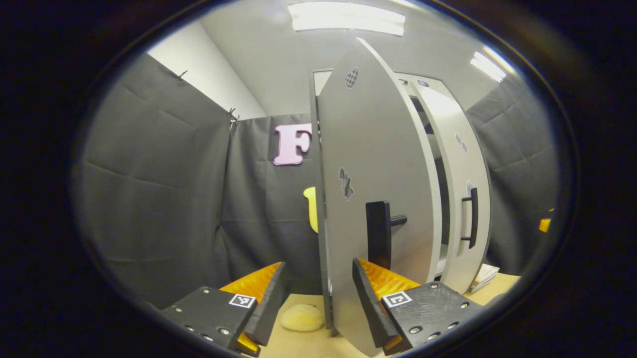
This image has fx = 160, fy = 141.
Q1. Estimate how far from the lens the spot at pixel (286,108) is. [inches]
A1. Depth: 109.3 in.

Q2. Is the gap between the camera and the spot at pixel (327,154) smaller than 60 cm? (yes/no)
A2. yes

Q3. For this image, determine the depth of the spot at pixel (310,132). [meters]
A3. Around 1.075 m.

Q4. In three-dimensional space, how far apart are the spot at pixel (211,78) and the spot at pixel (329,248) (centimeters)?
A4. Somewhere around 214.1 cm.

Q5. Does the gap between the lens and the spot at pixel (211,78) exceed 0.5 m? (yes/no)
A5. yes

